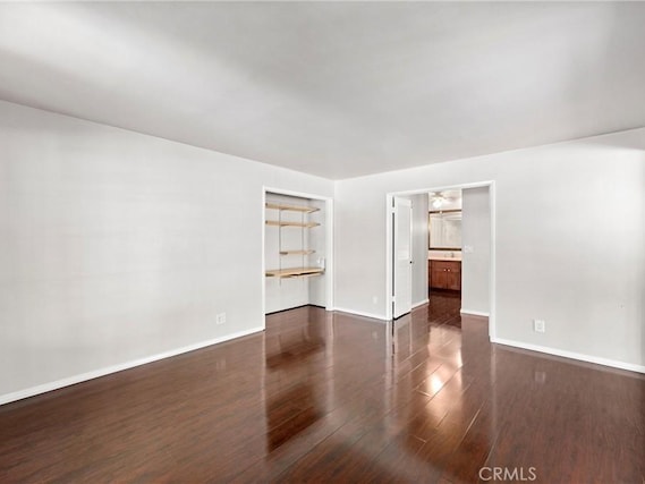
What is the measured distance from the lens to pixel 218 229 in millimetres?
4122

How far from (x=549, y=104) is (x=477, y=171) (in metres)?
1.70

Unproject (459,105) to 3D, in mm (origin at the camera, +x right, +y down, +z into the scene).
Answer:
(1188, -1186, 2740)

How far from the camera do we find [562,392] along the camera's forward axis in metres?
2.91

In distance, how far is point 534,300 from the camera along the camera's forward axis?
4030 mm

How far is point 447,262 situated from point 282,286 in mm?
4447

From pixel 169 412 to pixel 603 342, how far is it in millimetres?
4553

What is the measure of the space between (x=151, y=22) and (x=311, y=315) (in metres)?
4.83

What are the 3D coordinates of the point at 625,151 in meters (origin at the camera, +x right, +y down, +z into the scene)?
(3.28, -0.99, 3.51)

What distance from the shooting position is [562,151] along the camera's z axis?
12.6 ft

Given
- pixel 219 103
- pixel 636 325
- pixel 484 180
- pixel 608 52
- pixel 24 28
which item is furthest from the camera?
pixel 484 180

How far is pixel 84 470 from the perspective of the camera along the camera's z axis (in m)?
1.80

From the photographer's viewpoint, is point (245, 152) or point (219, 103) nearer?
point (219, 103)

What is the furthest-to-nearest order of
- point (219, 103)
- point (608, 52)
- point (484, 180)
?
1. point (484, 180)
2. point (219, 103)
3. point (608, 52)

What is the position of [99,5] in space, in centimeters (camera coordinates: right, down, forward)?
(-112, -119, 148)

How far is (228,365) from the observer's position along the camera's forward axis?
11.1 ft

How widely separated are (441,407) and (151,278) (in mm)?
3228

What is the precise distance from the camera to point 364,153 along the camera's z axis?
4.20 metres

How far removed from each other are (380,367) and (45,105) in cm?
411

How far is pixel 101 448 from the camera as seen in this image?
6.57 ft

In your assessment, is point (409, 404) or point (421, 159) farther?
point (421, 159)

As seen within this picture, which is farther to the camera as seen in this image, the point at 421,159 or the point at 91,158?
the point at 421,159

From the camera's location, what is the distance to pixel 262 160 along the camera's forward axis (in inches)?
179
